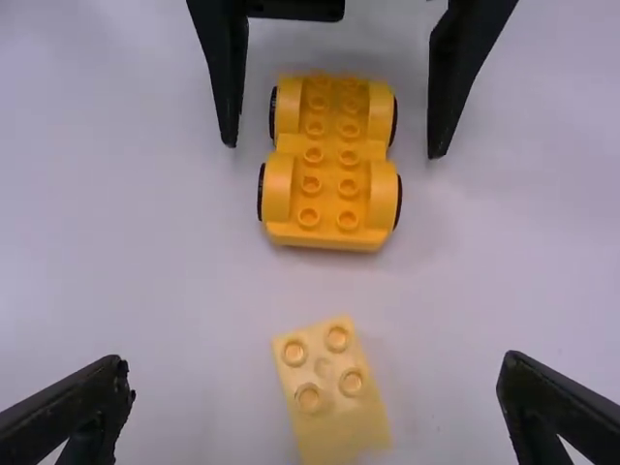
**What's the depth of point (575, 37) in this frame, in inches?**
The camera is 9.9 inches from point (575, 37).

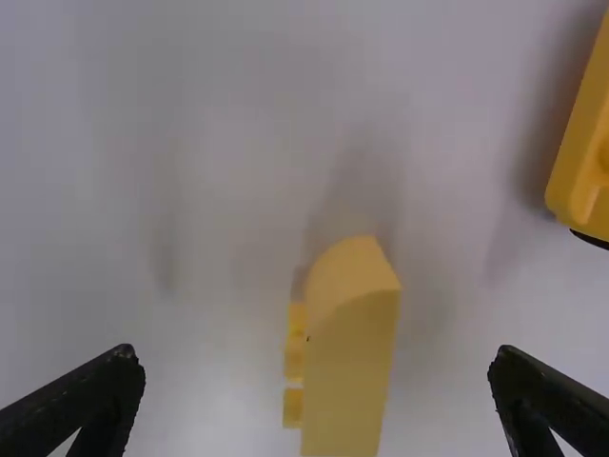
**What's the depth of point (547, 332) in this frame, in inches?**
The camera is 4.7 inches from point (547, 332).

